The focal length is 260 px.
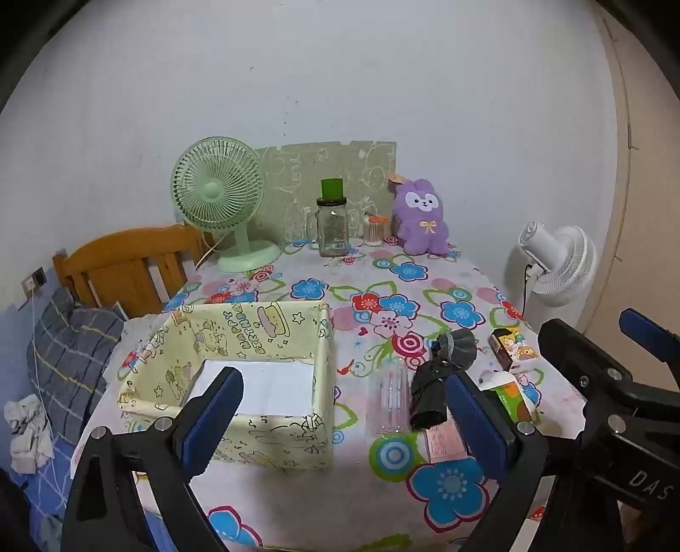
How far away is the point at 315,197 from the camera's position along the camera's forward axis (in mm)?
697

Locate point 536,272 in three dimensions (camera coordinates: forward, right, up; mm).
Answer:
(660, 615, 76)

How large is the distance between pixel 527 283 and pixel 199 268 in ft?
3.220

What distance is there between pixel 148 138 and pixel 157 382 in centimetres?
77.9

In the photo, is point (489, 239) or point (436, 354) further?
point (489, 239)

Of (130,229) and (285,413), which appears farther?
(130,229)

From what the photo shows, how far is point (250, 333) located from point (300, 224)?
50.2cm

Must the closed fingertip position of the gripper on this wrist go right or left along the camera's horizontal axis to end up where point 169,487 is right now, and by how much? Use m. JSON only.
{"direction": "left", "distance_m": 0.042}

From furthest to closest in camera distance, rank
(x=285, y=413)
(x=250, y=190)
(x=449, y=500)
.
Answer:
(x=250, y=190)
(x=285, y=413)
(x=449, y=500)

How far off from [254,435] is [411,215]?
59.5 centimetres

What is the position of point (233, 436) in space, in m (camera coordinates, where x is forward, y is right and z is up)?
(0.174, -0.087, -0.111)

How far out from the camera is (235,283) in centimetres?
55.1

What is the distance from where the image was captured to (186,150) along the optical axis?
40.7cm

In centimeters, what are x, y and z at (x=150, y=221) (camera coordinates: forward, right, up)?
(67.4, -63.9, 25.1)

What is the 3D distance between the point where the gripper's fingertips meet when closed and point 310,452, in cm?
11.0

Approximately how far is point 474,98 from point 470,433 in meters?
0.856

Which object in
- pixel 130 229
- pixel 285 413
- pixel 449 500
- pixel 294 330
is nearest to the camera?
pixel 449 500

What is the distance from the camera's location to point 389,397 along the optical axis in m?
0.285

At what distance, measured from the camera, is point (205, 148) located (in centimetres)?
41.1

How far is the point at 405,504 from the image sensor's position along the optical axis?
17.5 centimetres

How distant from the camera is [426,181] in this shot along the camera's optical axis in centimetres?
66.0

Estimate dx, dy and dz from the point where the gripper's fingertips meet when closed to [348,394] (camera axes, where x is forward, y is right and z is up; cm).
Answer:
(16.5, 0.8, -8.1)

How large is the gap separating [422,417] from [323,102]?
72.5cm

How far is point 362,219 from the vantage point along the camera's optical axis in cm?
73.4

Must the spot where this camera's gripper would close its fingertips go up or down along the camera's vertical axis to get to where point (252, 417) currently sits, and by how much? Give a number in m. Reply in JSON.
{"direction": "down", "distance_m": 0.050}

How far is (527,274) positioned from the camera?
67.1 cm
